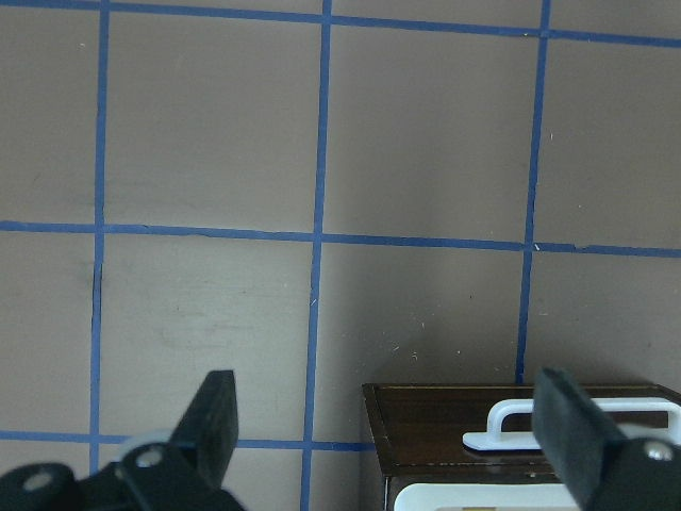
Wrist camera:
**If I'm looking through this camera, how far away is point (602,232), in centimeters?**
57.1 centimeters.

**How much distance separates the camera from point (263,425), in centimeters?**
56.5 centimeters.

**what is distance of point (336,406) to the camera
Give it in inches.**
22.3 inches.

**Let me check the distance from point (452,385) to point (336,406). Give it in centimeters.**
13.3 centimeters.

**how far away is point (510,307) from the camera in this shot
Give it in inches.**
22.5 inches.

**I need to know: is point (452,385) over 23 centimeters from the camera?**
Yes.

